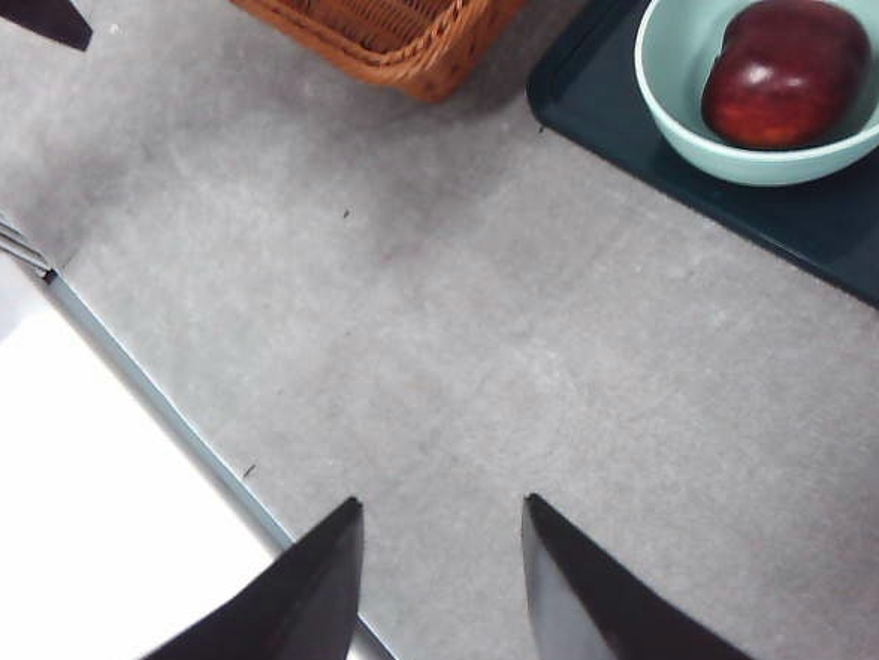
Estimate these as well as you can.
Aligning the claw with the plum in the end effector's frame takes 0.141 m right and 0.080 m up.
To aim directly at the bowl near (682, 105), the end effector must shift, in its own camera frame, up.
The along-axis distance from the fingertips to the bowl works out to 0.243 m.
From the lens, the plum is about 0.276 m away.
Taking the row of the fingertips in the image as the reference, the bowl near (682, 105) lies above it.
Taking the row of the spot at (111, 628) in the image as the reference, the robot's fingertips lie above it.
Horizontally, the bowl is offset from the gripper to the right.
